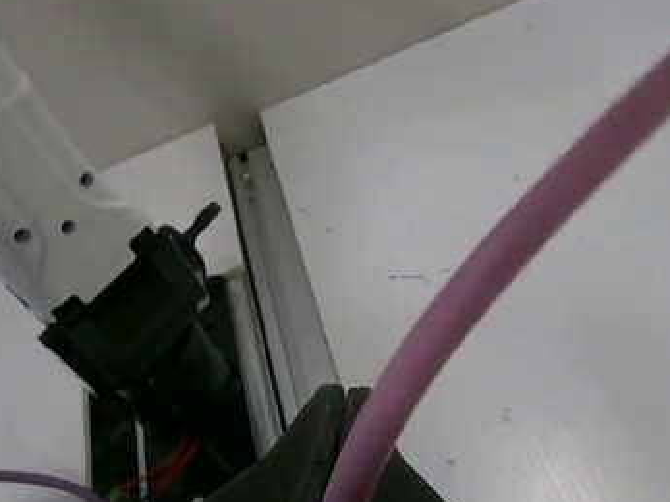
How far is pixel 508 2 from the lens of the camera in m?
0.683

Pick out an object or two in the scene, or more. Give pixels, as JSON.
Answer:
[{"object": "thin pink cable", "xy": [609, 139]}]

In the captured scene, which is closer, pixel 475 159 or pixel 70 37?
pixel 475 159

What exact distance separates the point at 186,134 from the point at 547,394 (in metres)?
0.424

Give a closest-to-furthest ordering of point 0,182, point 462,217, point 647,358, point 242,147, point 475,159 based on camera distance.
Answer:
point 0,182
point 647,358
point 462,217
point 475,159
point 242,147

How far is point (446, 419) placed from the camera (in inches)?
16.41

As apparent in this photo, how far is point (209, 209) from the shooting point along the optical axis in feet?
1.704

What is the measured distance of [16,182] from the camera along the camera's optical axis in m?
0.314

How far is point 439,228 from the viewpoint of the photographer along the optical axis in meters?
0.522

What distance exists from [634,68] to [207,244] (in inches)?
13.67

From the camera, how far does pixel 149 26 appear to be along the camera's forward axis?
63.0cm

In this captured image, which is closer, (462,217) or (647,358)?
(647,358)

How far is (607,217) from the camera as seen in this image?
0.478 meters

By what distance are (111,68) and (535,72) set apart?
0.346m

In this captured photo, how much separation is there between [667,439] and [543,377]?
74mm

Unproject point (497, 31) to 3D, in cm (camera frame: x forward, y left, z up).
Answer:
(65.9, -14.0, 18.8)

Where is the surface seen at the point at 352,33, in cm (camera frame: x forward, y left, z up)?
(67.1, -1.6, 18.7)

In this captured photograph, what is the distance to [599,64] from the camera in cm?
58.4
